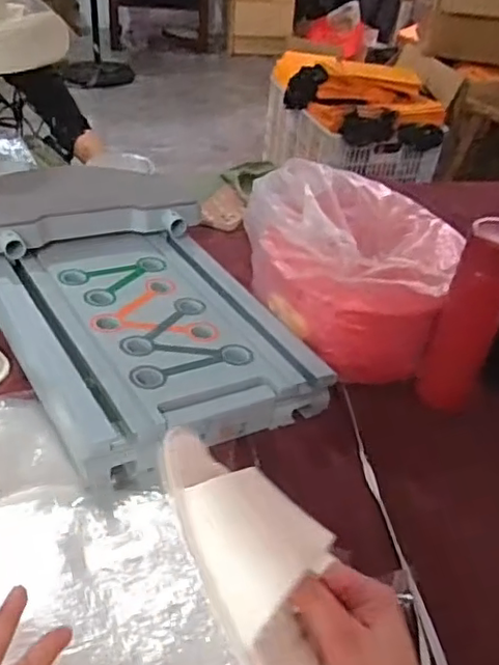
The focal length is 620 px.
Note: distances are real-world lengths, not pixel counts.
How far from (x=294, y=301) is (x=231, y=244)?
339 millimetres

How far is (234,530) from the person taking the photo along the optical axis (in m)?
0.332

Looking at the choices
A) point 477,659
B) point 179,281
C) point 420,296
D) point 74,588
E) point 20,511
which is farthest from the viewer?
point 179,281

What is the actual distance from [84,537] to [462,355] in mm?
502

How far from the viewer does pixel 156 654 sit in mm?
430

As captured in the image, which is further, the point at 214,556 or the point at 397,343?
the point at 397,343

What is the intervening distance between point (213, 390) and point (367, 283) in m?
0.213

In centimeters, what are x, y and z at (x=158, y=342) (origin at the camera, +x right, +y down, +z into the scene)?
(-10.6, 1.3, 71.7)

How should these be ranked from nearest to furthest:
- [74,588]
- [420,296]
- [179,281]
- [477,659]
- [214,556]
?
[214,556], [74,588], [477,659], [420,296], [179,281]

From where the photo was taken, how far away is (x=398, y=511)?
662 mm

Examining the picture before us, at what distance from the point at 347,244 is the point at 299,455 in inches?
9.86

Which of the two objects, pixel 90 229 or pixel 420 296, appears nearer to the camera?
pixel 420 296

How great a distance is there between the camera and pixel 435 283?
0.776 meters

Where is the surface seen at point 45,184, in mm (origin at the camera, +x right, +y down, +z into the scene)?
(-298, -212, 922)

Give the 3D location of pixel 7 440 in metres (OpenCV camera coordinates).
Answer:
(-0.246, 0.109, 0.611)

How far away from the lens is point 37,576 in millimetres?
477

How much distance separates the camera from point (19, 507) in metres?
0.540

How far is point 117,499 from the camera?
56.3 cm

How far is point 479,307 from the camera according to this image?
2.355ft

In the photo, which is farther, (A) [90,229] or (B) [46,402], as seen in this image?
(A) [90,229]

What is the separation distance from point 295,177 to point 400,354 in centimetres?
26.2

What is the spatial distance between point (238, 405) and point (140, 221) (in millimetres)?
363

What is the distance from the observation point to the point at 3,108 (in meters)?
1.589
